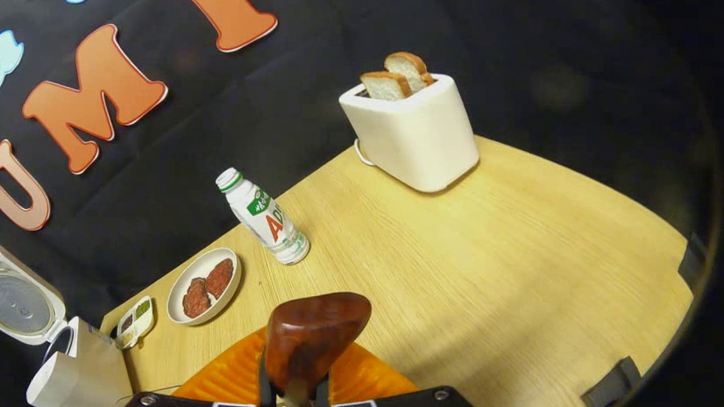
Between point <190, 332> and point <335, 106>, the nearer to the camera turns out to be point <190, 332>.
Between point <289, 371> and point <121, 89>, the nearer to the camera turns out to be point <289, 371>.
Between point <238, 34> and point <260, 363>, the nearer to the camera turns out to be point <260, 363>.
The distance from point <121, 89> to point <287, 117> is 42.3 centimetres.
